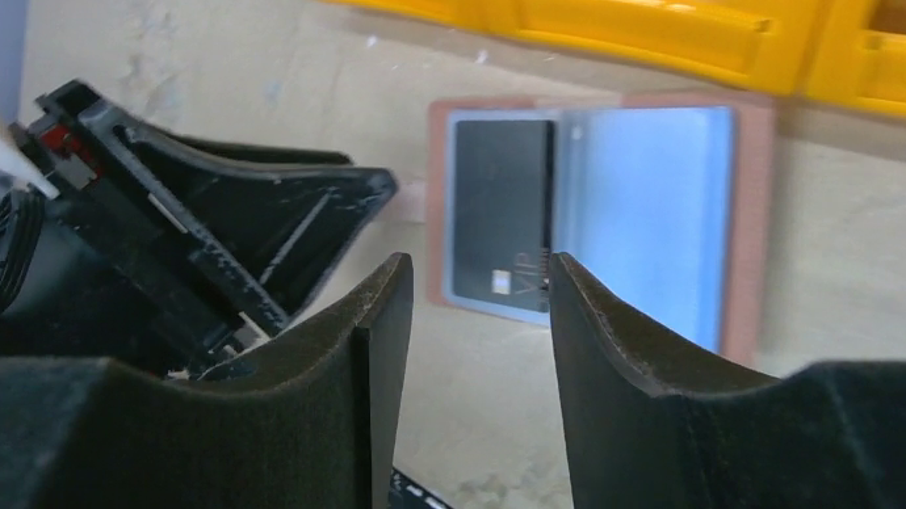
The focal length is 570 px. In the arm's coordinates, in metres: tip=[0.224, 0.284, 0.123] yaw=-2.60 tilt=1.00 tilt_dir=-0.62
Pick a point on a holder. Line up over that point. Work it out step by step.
Holder: pixel (654, 210)
Spot straight below the gripper: (613, 239)
Gap right in the picture ≈ 0.018 m
Gap up in the picture ≈ 0.012 m
Picture right, in the arm's axes = (cos(yaw), sin(yaw)) = (cos(-2.60), sin(-2.60)) = (-0.857, -0.516)
Picture up, in the arm's axes = (-sin(yaw), cos(yaw)) = (0.516, -0.857)
Move = gap right × picture right + gap up × picture up = 0.018 × (-0.857, -0.516) + 0.012 × (0.516, -0.857) = (-0.009, -0.020) m
Goal = tip + move = (0.224, 0.284) + (-0.009, -0.020) = (0.215, 0.264) m
Length of the move = √((-0.009)² + (-0.020)²) = 0.022 m
Lined up to begin with (within 0.02 m)? 0.022 ≥ 0.02, so no
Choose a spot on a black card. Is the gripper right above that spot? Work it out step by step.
Black card: pixel (503, 210)
Spot straight below the gripper: (613, 239)
Gap right in the picture ≈ -0.051 m
Gap up in the picture ≈ 0.012 m
Picture right, in the arm's axes = (cos(yaw), sin(yaw)) = (cos(-2.60), sin(-2.60)) = (-0.857, -0.516)
Picture up, in the arm's axes = (-sin(yaw), cos(yaw)) = (0.516, -0.857)
Move = gap right × picture right + gap up × picture up = -0.051 × (-0.857, -0.516) + 0.012 × (0.516, -0.857) = (0.050, 0.016) m
Goal = tip + move = (0.224, 0.284) + (0.050, 0.016) = (0.274, 0.300) m
Length of the move = √(0.050² + 0.016²) = 0.052 m
Lined up (within 0.02 m)? 0.052 ≥ 0.02, so no
